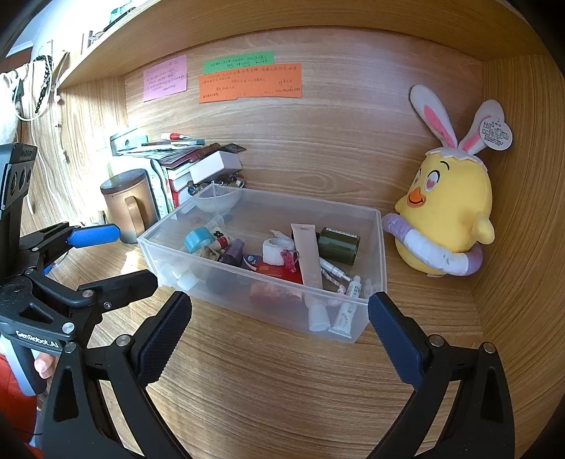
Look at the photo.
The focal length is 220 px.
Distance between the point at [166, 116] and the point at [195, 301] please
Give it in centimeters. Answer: 41.5 cm
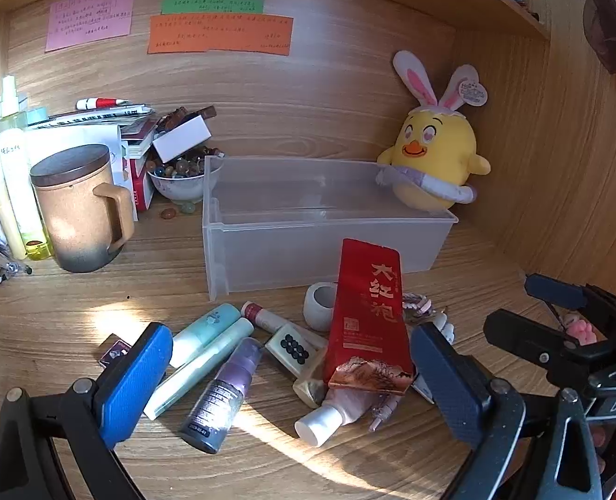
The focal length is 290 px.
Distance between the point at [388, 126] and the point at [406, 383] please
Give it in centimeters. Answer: 44.9 cm
